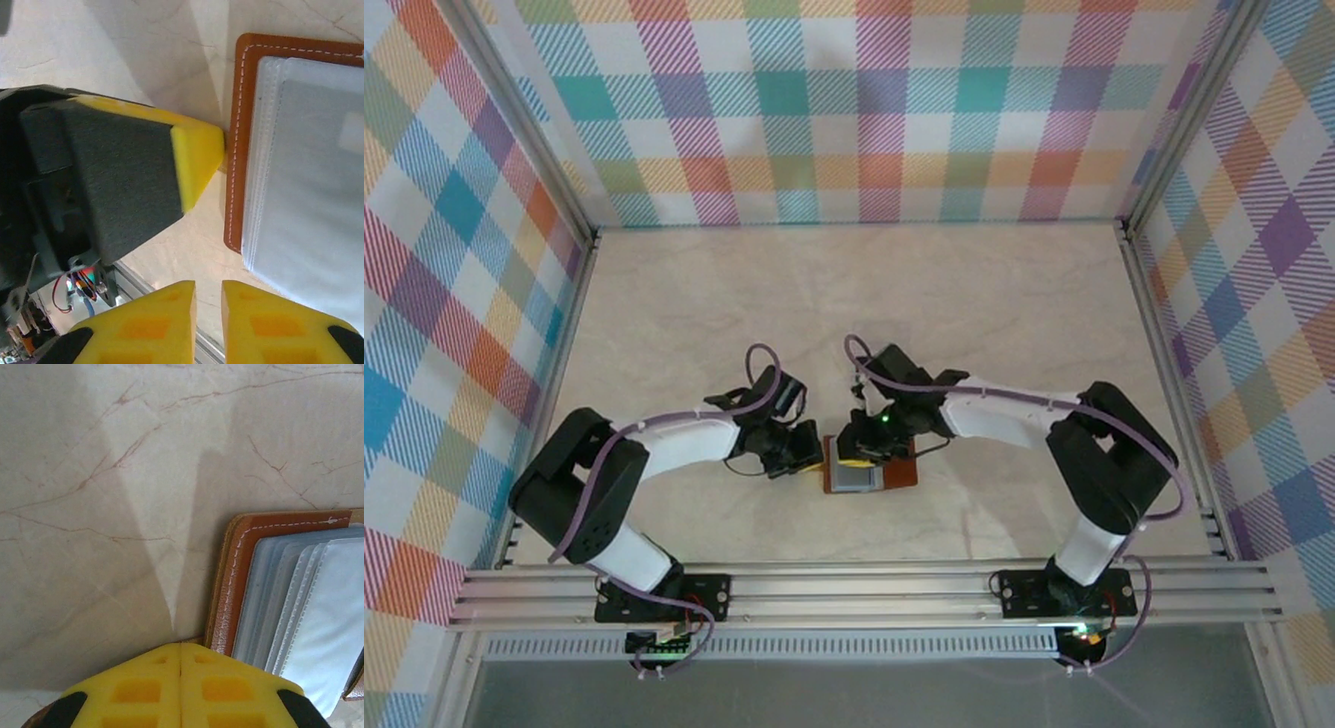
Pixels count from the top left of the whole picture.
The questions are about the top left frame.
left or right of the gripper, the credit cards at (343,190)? right
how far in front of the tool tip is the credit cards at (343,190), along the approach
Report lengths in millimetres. 19 mm
